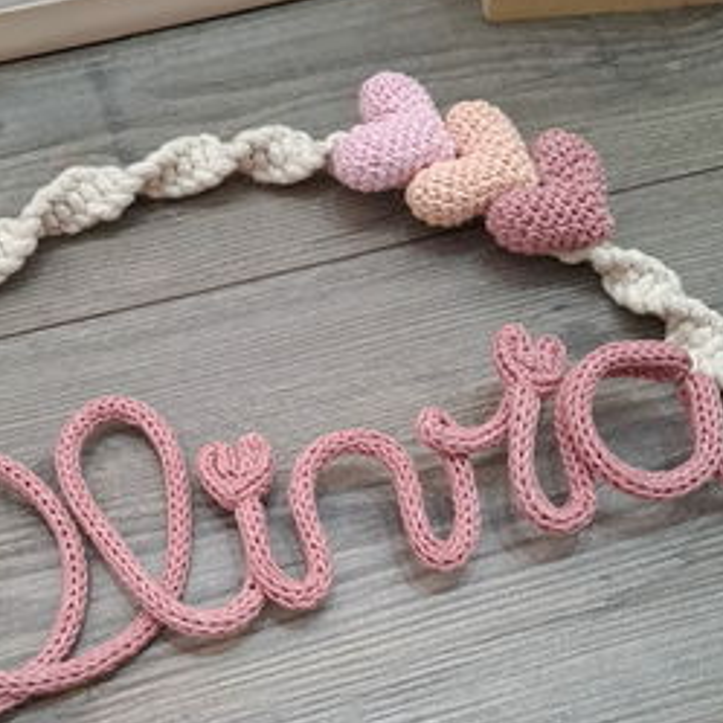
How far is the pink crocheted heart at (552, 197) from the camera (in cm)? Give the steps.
Edges: (485, 216), (612, 216)
Physical size ~ 4.4 cm
Size in the image = 612 - 485 = 127 px
Focal length ~ 1120 px
Distance = focal length * physical size / size in the image = 1120 * 4.4 / 127 = 38.8 cm
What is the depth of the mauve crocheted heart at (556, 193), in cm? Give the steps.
Edges: (484, 218), (612, 218)
Physical size ~ 4.5 cm
Size in the image = 612 - 484 = 128 px
Distance = focal length * physical size / size in the image = 1120 * 4.5 / 128 = 39.4 cm
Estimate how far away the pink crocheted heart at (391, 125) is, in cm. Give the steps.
Edges: (330, 140), (451, 140)
Physical size ~ 4.4 cm
Size in the image = 451 - 330 = 121 px
Distance = focal length * physical size / size in the image = 1120 * 4.4 / 121 = 40.7 cm
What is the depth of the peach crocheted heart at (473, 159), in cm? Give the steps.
Edges: (407, 205), (515, 126)
Physical size ~ 4.8 cm
Size in the image = sqrt((515 - 407)**2 + (205 - 126)**2) = 134 px
Distance = focal length * physical size / size in the image = 1120 * 4.8 / 134 = 40.1 cm
